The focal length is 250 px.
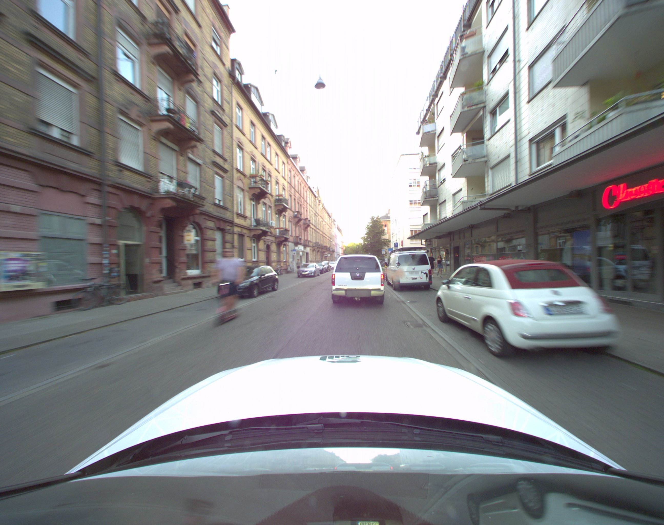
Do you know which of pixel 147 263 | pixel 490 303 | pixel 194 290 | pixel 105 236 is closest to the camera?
pixel 490 303

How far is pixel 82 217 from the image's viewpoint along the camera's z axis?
846 centimetres

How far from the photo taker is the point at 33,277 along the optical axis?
6852mm

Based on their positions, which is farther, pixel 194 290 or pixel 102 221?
pixel 194 290

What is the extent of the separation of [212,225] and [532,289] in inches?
655

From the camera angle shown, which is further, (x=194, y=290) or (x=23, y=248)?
(x=194, y=290)

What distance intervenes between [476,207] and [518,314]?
848 cm

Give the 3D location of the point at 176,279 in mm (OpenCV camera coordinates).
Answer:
(-8227, 937, 12763)

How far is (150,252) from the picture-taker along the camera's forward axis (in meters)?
11.1

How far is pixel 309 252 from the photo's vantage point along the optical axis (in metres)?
46.0

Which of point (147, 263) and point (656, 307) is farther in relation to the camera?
point (147, 263)

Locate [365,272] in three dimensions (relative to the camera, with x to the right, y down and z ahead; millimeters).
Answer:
(918, 365, 7845)

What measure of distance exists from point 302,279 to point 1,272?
53.0 ft

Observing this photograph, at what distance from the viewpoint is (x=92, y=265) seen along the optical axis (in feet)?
28.7

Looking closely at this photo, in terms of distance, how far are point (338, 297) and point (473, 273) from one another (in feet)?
15.4

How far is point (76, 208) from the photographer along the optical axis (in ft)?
27.2

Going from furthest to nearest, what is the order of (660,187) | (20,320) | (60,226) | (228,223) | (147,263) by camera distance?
(228,223), (147,263), (60,226), (20,320), (660,187)

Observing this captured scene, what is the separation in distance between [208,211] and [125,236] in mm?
4931

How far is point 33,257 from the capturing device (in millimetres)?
6889

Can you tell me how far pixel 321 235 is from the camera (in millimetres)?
61793

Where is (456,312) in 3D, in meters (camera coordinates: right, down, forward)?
(2.57, 1.09, 5.34)

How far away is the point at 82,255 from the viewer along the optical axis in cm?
844

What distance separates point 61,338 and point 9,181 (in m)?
4.95
